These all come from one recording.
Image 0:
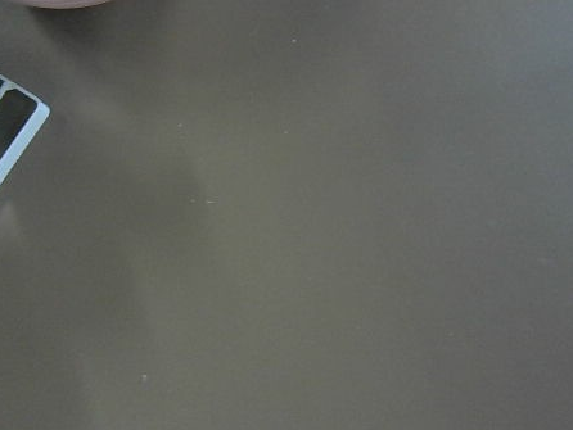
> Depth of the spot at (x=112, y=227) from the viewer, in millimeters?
361 mm
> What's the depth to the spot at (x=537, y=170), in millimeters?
368 mm
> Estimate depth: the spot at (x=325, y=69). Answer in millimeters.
377 mm
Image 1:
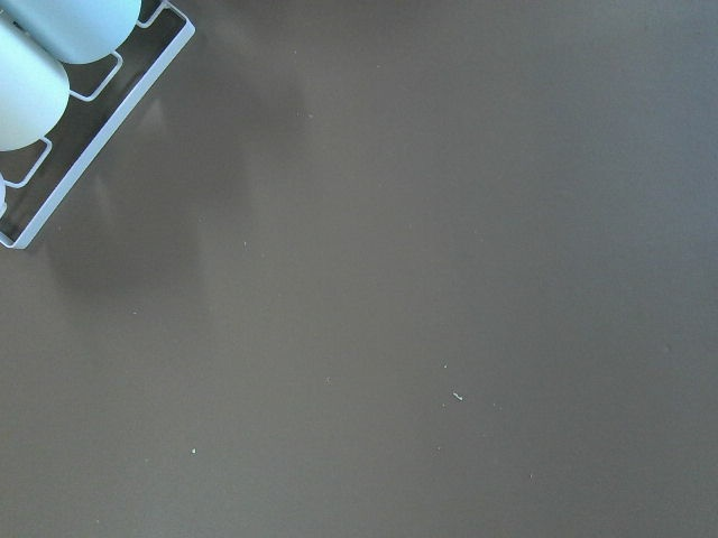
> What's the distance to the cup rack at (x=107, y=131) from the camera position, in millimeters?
411 mm
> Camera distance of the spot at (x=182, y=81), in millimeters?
414 mm
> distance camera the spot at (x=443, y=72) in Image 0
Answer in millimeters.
377 mm
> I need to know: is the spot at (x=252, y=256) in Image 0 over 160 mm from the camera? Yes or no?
yes
